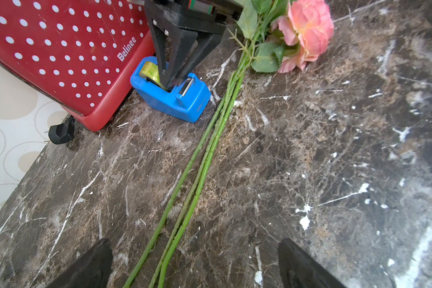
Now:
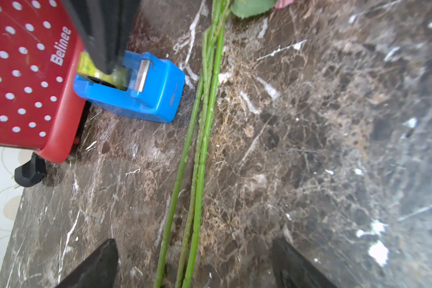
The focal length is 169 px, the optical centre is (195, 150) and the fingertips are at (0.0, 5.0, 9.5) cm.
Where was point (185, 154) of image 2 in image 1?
[200, 145]
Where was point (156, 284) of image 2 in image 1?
[156, 231]
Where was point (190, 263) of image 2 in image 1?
[186, 219]
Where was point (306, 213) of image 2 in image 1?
[270, 195]
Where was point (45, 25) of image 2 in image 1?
[122, 33]
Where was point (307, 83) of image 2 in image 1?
[286, 120]
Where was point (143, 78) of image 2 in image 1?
[186, 88]
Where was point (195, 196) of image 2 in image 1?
[201, 174]
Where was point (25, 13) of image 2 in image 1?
[113, 23]
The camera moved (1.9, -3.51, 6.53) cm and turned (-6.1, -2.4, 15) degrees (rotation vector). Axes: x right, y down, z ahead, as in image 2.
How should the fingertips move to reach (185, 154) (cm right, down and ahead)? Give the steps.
In image 1: (200, 145)
Lens distortion: small
Corrected for the turn = (200, 145) rotated by (6.1, 2.4, -15) degrees = (203, 125)
Disparity in y = 125 − 154 = -29 px
Pixels from centre = 125 − 150 = -25 px
Depth = (focal length × move down − pixels from centre × move ahead) ÷ disparity = (169 × (-3.51) − (-25) × 6.53) ÷ (-29) = (-593.19 − (-163.25)) ÷ (-29) = -429.94 ÷ (-29) = 14.8 cm
Right of the camera = (x − centre x) × depth ÷ focal length = (185 − 195) × 14.8 ÷ 169 = -0.9 cm
Down from the camera = (y − centre y) × depth ÷ focal length = (154 − 150) × 14.8 ÷ 169 = 0.4 cm
From the fingertips = (right, down, depth) − fingertips = (-0.9, 0.4, 14.8) − (0.0, 5.0, 9.5) = (-0.9, -4.6, 5.3) cm
Between the fingers? no
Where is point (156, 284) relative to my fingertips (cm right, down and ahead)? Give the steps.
In image 1: (156, 231)
Lens distortion: small
Corrected for the turn = (156, 231) rotated by (6.1, 2.4, -15) degrees = (184, 216)
Disparity in y = 216 − 284 = -68 px
Pixels from centre = 216 − 150 = 66 px
Depth = (focal length × move down − pixels from centre × move ahead) ÷ disparity = (169 × (-3.51) − 66 × 6.53) ÷ (-68) = (-593.19 − 430.98) ÷ (-68) = -1024.17 ÷ (-68) = 15.1 cm
Right of the camera ≈ -3.5 cm
Down from the camera ≈ 11.2 cm
From the fingertips = (right, down, depth) − fingertips = (-3.5, 11.2, 15.1) − (0.0, 5.0, 9.5) = (-3.5, 6.2, 5.6) cm
Between the fingers? no
